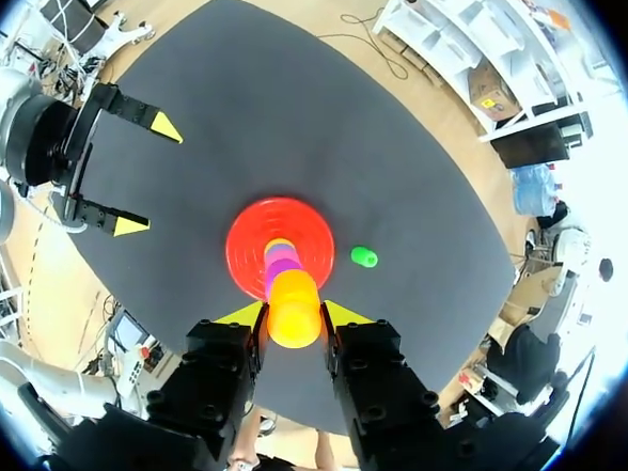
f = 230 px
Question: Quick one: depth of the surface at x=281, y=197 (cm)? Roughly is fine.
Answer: 35 cm

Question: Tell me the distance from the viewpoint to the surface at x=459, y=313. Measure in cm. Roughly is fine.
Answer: 45 cm

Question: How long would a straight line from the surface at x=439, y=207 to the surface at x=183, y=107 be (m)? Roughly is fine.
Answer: 0.53 m

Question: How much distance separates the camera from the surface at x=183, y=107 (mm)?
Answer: 306 mm

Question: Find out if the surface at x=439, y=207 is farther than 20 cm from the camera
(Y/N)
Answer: Y

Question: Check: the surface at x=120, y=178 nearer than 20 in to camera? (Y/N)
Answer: Y

